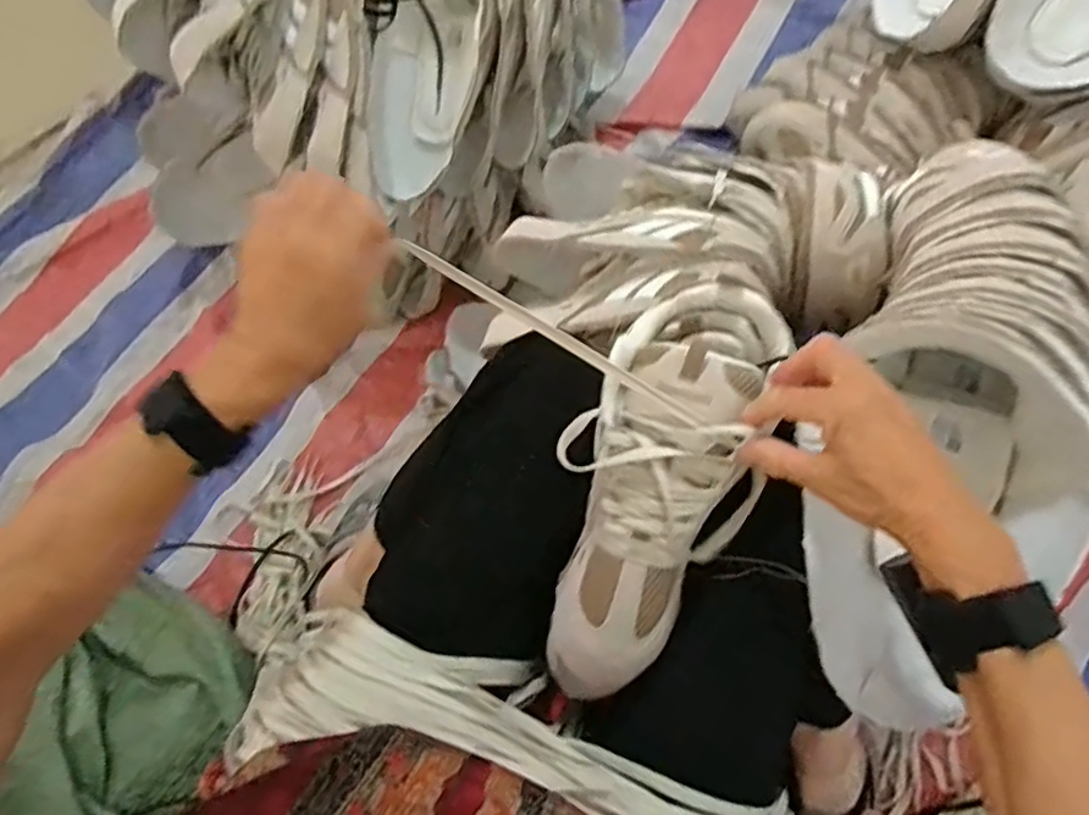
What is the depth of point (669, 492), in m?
0.409
